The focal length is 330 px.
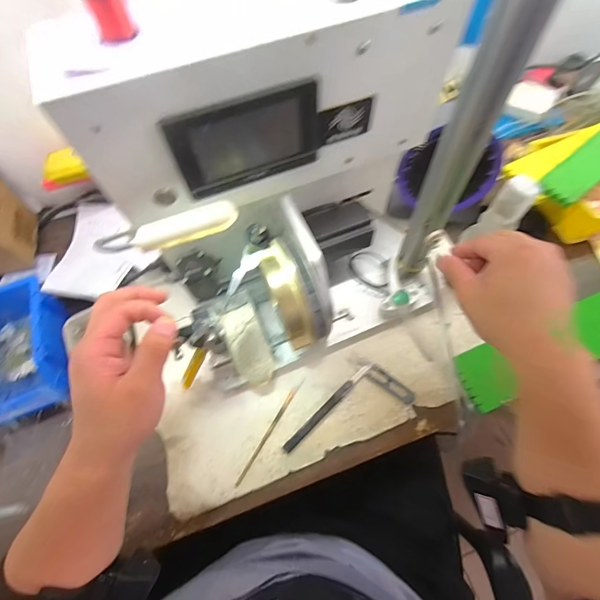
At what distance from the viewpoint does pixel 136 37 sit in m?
0.251

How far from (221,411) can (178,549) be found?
18.1 cm

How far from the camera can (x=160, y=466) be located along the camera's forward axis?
429 mm

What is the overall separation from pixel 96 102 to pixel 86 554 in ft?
1.169

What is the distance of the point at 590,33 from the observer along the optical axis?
0.703 meters

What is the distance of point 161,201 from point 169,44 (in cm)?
12.6

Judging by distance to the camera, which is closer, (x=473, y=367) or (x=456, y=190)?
(x=456, y=190)

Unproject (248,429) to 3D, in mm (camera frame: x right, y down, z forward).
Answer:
(-69, 174, 447)

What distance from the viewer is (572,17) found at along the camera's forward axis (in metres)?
0.711

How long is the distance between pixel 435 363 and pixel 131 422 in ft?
1.265

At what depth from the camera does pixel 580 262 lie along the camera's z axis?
0.552m

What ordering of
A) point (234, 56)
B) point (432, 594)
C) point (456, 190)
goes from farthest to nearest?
point (432, 594), point (456, 190), point (234, 56)

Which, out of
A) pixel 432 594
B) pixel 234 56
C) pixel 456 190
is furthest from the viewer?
pixel 432 594

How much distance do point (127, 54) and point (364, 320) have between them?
0.391 metres

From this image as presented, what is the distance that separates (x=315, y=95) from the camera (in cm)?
29.0

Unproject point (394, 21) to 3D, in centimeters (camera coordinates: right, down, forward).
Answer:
(7.7, -22.7, 27.0)

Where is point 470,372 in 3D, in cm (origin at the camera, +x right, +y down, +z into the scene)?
(23.2, 9.9, 45.0)

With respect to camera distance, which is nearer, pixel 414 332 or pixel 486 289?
pixel 486 289

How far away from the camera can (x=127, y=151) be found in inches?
10.69

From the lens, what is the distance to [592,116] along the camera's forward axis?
0.713 metres

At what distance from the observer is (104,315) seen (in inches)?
10.46

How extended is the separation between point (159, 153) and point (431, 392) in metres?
0.427
